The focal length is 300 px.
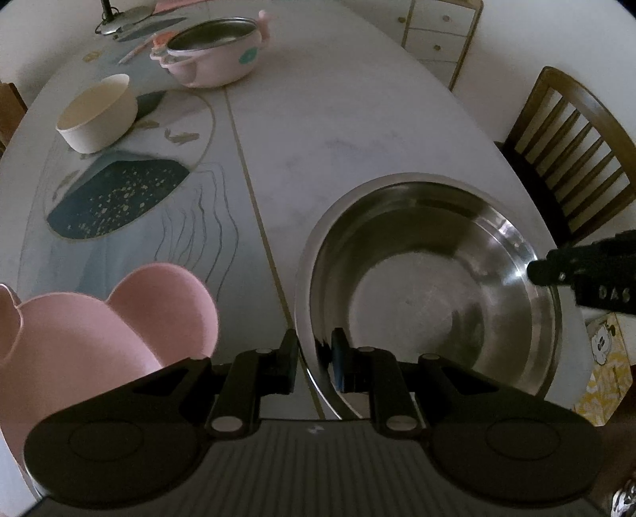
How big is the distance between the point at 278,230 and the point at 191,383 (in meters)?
0.18

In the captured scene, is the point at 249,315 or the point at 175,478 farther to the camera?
the point at 249,315

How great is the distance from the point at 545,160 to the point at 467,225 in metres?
0.86

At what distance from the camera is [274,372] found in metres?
0.09

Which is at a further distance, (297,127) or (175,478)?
(297,127)

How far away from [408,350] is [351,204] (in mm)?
104

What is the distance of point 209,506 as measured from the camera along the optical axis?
3.5 centimetres

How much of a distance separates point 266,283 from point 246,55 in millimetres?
286

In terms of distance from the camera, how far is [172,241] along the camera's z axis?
23.5 centimetres

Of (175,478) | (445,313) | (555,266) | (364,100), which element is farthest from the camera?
(364,100)

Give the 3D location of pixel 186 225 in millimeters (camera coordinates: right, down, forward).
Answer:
(-112, -34, 243)

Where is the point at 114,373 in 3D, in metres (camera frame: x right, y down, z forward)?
(-0.145, 0.079, 0.170)

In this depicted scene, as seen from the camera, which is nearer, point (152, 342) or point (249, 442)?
point (249, 442)

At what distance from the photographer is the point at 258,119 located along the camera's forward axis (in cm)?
30.2

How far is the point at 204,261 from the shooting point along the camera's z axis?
22.9 centimetres

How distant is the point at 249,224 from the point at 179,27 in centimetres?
60.1

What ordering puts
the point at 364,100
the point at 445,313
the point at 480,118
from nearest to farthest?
the point at 445,313 < the point at 364,100 < the point at 480,118

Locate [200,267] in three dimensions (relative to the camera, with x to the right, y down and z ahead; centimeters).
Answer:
(-9.1, 0.3, 22.7)

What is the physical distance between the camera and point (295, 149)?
0.928ft

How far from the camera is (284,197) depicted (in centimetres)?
25.8

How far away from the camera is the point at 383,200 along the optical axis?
0.20 m

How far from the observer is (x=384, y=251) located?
206mm

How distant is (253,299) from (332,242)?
7.7 cm
